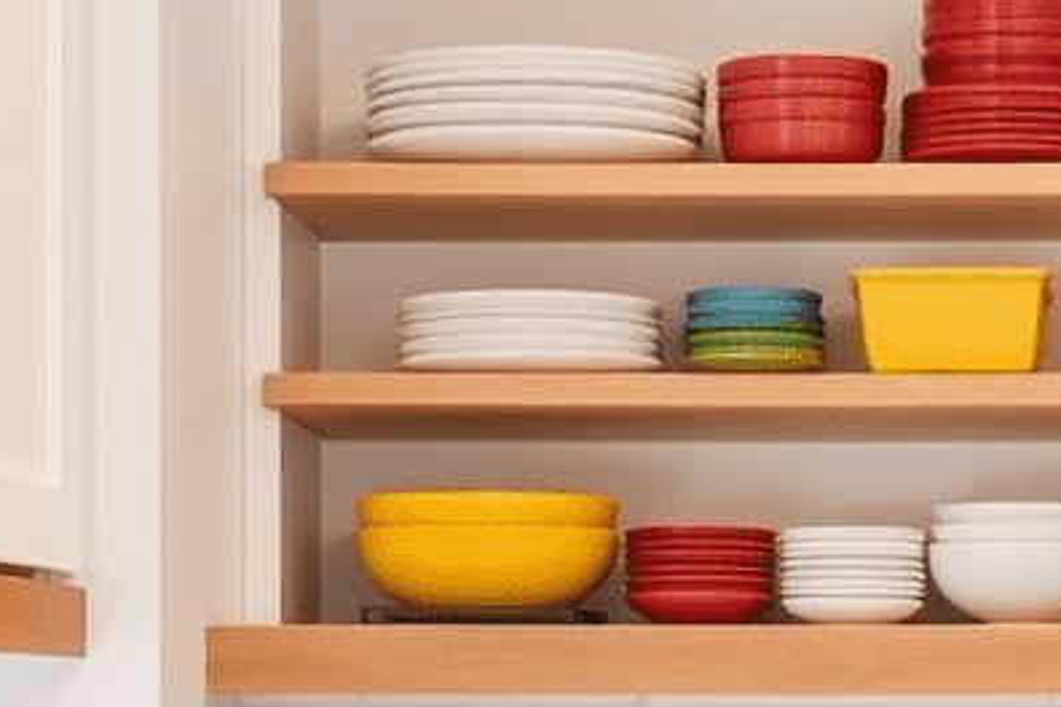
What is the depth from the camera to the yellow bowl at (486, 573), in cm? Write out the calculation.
Edge pixels: (358, 562), (615, 558)
Physical span across the view ≈ 23.5 cm
Span in the image = √((615 - 358)² + (562 - 558)²) = 257 px
Focal length ≈ 3860 px
Depth = focal length × physical span / span in the image = 3860 × 23.5 / 257 = 353.0 cm
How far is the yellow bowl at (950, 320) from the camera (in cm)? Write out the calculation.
Edge pixels: (859, 319), (1043, 319)
Physical span across the view ≈ 16.8 cm
Span in the image = 1043 - 859 = 184 px
Depth = focal length × physical span / span in the image = 3860 × 16.8 / 184 = 352.4 cm
